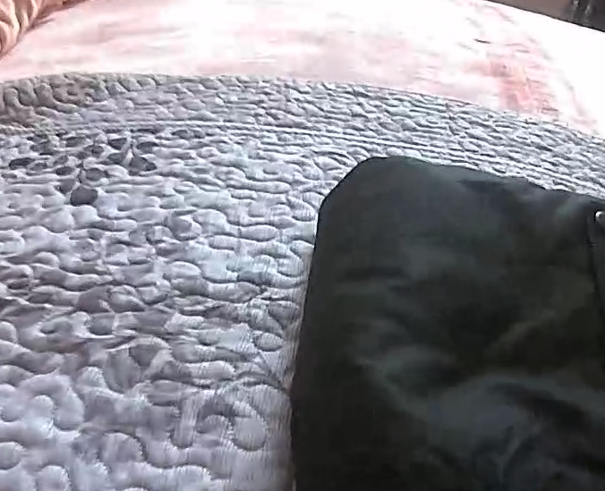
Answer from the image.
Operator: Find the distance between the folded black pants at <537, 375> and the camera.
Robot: 22.8 cm.
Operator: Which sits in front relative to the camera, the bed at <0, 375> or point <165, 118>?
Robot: It's the bed at <0, 375>.
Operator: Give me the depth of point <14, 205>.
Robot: Roughly 42.7 cm from the viewpoint.
